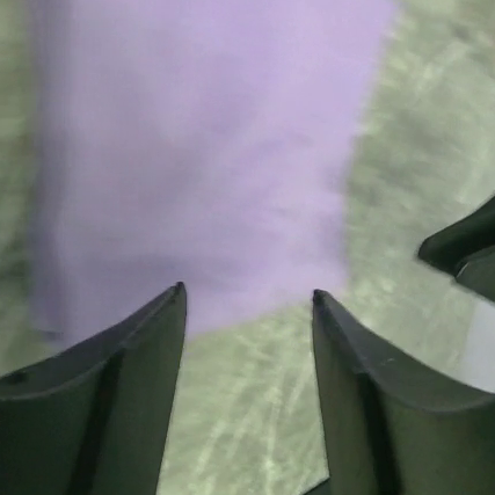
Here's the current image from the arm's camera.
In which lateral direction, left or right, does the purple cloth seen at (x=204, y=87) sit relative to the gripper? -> Relative to the end effector, the purple cloth falls on the left.
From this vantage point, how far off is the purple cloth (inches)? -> In this image, the depth of the purple cloth is roughly 9.7 in.
